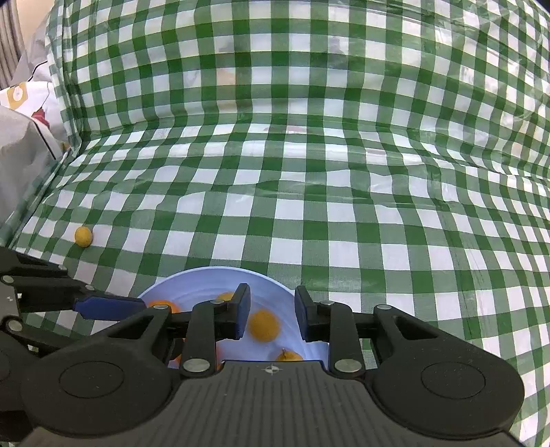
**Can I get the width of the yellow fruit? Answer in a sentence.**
For the yellow fruit, the width is 27 mm.

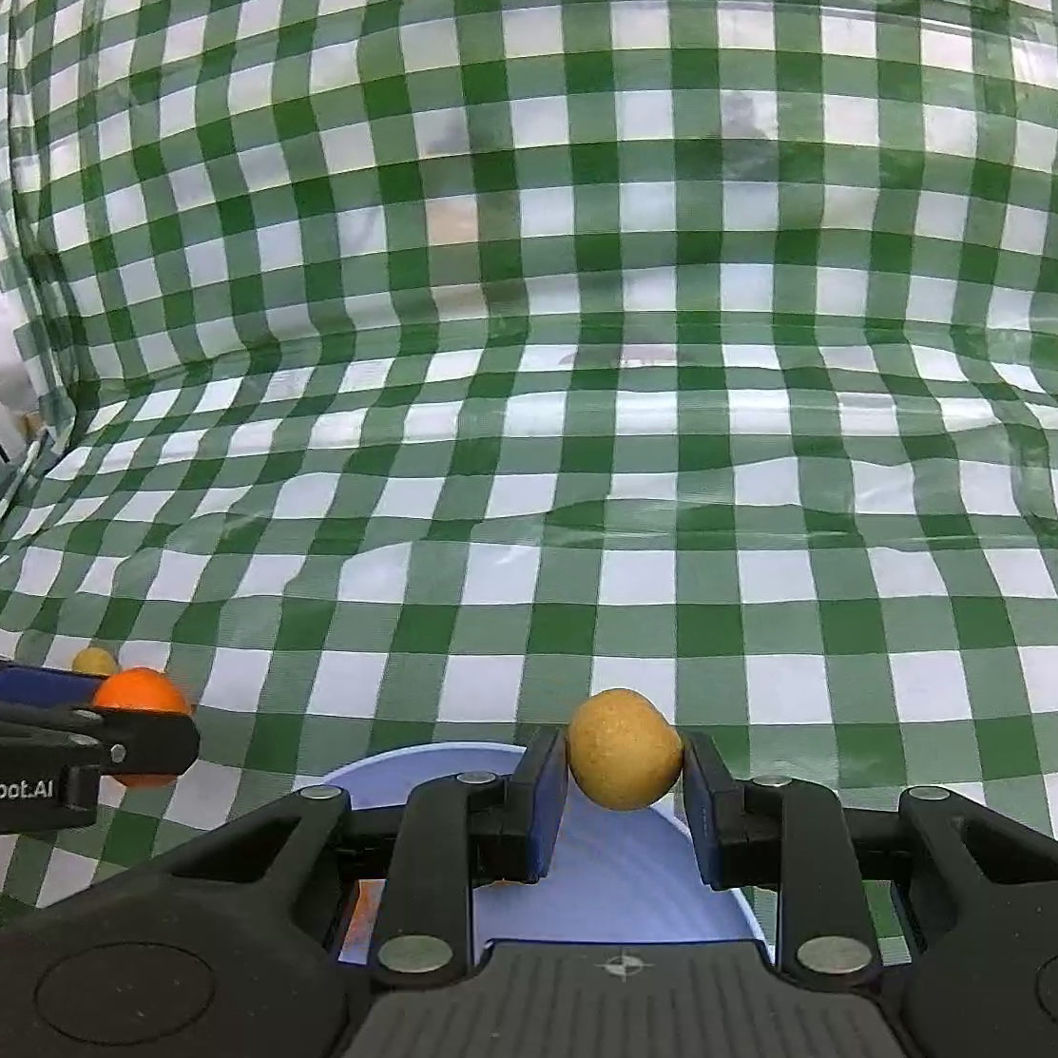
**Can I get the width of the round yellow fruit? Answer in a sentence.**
For the round yellow fruit, the width is 21 mm.

